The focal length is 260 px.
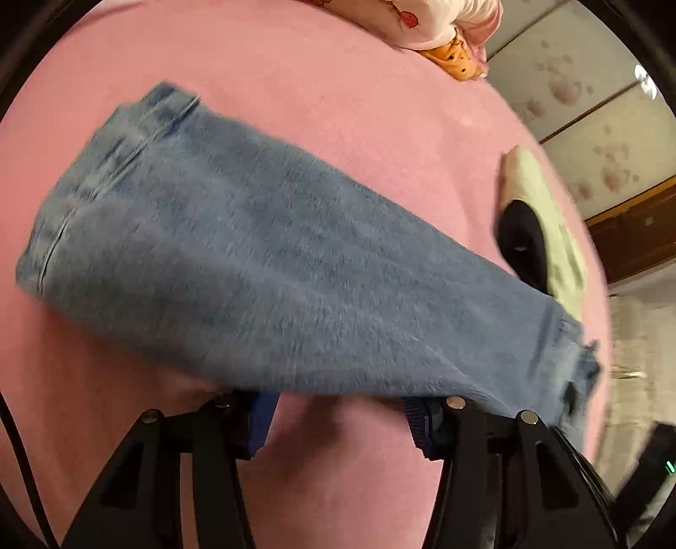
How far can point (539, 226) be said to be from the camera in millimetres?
247

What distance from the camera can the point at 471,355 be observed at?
0.582 ft

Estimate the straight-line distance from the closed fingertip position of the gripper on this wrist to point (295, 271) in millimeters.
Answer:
48

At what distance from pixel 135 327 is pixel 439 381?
5.49 inches

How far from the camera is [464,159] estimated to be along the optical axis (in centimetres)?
30.0

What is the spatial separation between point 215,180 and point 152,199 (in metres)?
0.039

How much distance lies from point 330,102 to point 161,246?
20.8cm

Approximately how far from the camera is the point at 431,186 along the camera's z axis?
23.7 cm

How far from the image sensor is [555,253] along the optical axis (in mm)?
270

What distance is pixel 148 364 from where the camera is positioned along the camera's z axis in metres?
0.101

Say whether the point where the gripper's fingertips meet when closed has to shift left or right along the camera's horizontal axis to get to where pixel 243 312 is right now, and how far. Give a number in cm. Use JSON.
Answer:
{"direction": "left", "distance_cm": 4.2}

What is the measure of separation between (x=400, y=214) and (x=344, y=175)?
0.050 m

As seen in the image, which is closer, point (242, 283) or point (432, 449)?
point (432, 449)

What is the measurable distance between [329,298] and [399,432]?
102 millimetres

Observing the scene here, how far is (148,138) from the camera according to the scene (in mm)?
110

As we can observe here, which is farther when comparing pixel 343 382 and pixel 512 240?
pixel 512 240

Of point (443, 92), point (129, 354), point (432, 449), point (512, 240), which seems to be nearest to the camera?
point (432, 449)

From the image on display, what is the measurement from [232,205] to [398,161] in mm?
167

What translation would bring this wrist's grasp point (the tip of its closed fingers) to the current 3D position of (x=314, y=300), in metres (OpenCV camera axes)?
(-0.011, -0.028, 0.002)

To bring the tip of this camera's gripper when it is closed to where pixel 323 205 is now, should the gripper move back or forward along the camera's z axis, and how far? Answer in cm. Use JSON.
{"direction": "forward", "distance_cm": 2.5}

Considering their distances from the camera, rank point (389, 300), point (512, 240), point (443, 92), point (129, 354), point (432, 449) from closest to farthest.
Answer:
point (432, 449), point (129, 354), point (389, 300), point (512, 240), point (443, 92)

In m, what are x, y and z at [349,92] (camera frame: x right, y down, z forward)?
(0.015, -0.214, 0.227)

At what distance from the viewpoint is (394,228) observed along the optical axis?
0.577 feet

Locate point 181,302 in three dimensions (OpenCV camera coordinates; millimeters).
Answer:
(-71, 7, 105)

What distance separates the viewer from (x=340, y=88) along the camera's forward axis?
223 millimetres

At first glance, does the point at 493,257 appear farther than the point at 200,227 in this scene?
Yes

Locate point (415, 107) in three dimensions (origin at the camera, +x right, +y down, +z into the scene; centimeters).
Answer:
(11.1, -25.1, 28.6)
